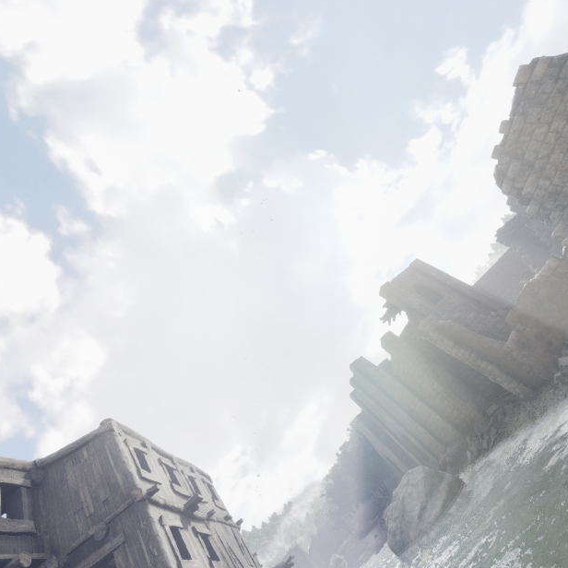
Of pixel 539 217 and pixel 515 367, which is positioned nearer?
pixel 539 217

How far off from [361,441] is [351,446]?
5.83 meters

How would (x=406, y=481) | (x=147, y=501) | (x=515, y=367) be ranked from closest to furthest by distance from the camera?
(x=147, y=501) → (x=515, y=367) → (x=406, y=481)

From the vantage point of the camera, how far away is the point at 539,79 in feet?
34.0

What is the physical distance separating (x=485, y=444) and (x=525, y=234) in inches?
719

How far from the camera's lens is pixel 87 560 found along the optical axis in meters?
7.07

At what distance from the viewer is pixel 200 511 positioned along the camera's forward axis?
1140cm

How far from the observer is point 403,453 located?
1656 inches

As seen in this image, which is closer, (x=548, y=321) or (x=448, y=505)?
(x=548, y=321)

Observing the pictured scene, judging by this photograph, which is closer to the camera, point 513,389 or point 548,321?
point 548,321

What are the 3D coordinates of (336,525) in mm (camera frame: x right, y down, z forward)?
(13539, 62895, 77560)

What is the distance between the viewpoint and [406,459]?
41474 mm

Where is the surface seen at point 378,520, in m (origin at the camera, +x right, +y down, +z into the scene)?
(17.46, 43.78, 55.06)

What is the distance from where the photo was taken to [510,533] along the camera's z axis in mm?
10997

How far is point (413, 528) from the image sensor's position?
65.3ft

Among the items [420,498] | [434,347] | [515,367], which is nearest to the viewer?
[515,367]

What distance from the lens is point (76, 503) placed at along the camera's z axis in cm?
804

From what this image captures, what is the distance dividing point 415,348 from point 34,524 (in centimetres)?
2528

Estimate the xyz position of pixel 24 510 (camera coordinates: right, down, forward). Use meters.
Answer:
(-6.65, 5.80, 7.58)

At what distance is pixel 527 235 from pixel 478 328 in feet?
39.9

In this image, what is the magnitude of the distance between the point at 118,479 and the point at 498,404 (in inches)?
929

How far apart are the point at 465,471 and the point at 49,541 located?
25300 mm

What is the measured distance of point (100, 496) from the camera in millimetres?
7975
